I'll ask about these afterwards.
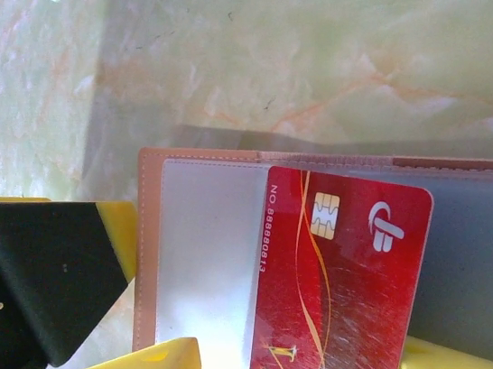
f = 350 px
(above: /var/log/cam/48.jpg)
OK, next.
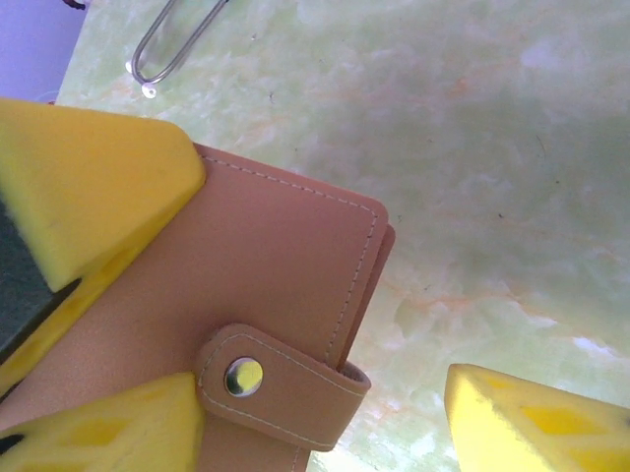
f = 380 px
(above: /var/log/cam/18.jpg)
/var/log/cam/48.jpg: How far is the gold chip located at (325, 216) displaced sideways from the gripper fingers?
Right: 9 millimeters.
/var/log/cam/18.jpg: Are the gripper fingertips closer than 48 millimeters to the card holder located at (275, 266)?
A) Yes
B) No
A) Yes
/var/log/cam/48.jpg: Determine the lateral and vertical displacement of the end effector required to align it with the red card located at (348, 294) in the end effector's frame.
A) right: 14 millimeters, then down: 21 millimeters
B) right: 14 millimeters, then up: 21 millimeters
B) right: 14 millimeters, then up: 21 millimeters
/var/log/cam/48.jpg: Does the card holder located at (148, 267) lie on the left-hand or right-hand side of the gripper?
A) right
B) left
B) left
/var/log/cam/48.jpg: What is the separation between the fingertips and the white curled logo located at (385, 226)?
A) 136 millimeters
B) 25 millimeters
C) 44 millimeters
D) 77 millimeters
C) 44 millimeters
